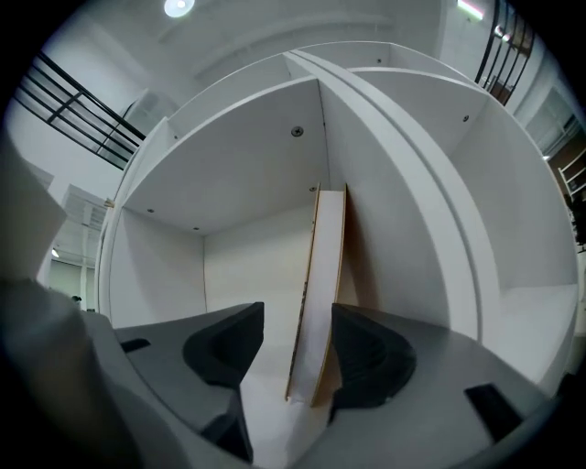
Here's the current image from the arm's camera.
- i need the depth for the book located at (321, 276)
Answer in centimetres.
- About 12.3 cm.
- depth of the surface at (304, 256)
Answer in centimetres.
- About 29.1 cm.
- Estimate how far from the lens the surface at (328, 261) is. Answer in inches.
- About 4.9 in.
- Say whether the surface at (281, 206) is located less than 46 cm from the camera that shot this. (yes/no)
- Yes.
